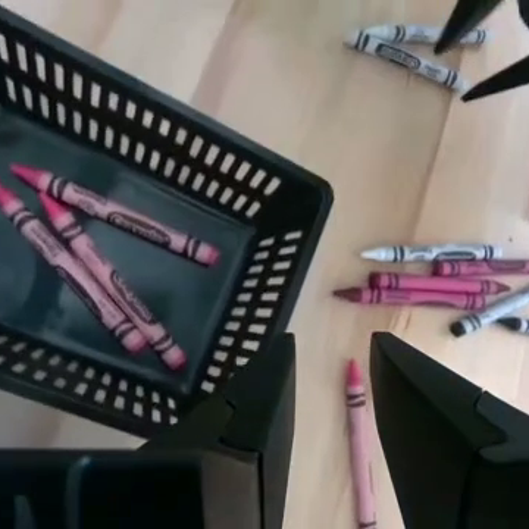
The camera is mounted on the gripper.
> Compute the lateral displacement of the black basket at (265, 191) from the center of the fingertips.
Left 2.2 centimetres.
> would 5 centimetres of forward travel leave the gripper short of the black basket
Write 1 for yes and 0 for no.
1
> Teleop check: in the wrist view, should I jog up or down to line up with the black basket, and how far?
Up 1.5 centimetres.
